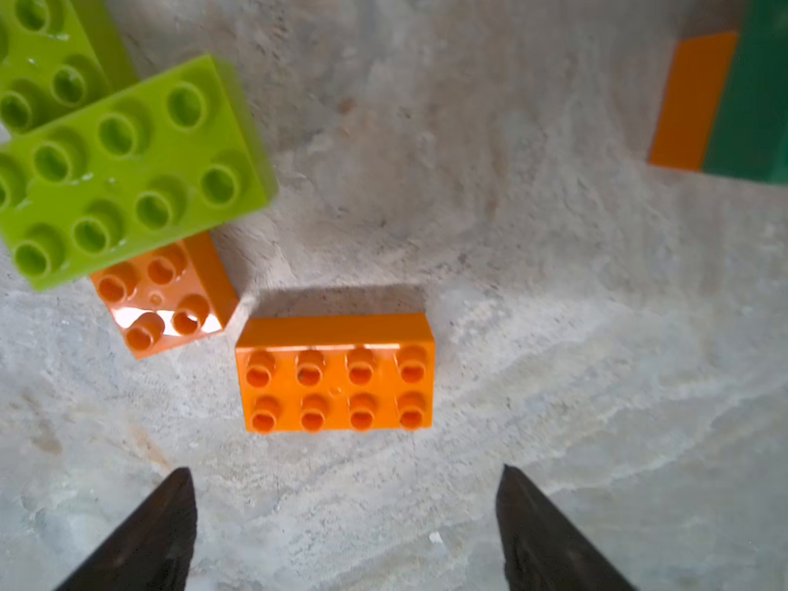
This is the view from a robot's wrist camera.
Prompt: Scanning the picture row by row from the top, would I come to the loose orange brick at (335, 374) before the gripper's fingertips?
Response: yes

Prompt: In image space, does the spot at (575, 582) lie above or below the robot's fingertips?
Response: below

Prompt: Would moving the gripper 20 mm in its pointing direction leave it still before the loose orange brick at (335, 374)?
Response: yes

